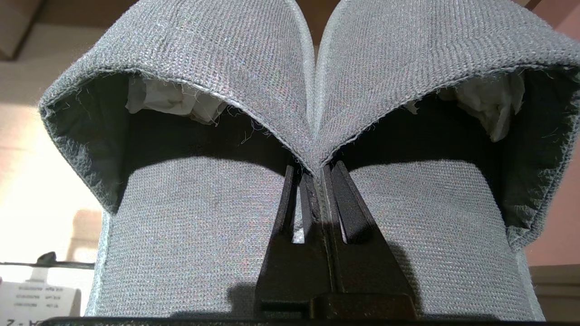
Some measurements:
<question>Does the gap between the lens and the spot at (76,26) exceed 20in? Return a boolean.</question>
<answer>True</answer>
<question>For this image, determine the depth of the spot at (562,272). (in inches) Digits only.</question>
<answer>15.8</answer>
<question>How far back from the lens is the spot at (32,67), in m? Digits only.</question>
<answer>0.785</answer>
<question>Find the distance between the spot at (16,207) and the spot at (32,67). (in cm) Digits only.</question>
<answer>38.9</answer>
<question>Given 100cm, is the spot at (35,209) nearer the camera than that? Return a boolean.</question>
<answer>True</answer>
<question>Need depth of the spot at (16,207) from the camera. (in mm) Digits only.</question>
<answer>658</answer>
